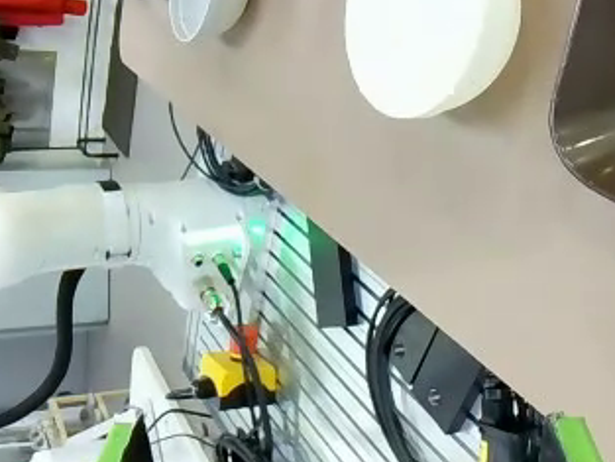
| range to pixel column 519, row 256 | 35.0 cm. |
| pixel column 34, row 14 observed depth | 345.9 cm. |
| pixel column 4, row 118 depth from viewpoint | 351.6 cm. |
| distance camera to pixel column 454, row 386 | 58.9 cm. |
